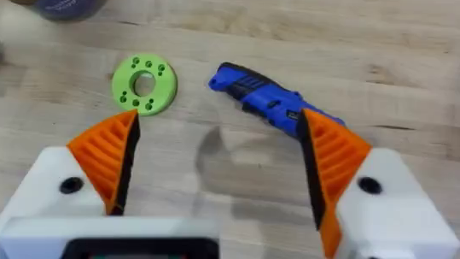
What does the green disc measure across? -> Just about 9 cm.
